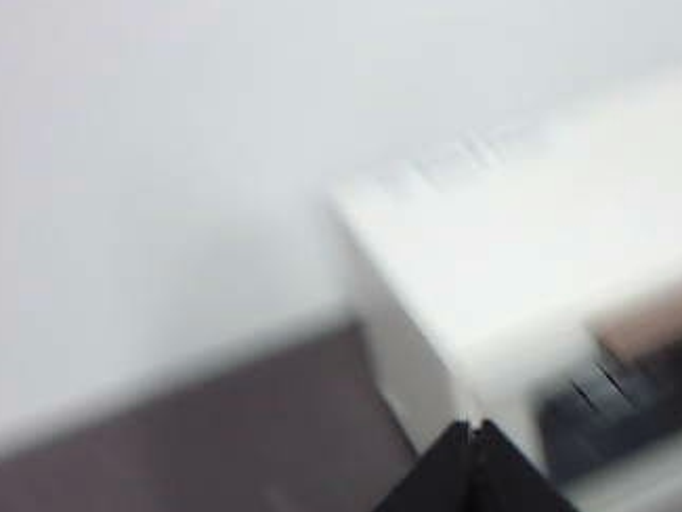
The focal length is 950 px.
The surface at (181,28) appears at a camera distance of 74.7 cm.
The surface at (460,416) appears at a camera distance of 51.3 cm.
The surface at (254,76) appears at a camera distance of 78.1 cm.
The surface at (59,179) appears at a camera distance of 77.4 cm.
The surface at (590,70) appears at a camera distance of 87.3 cm.
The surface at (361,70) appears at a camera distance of 80.5 cm.
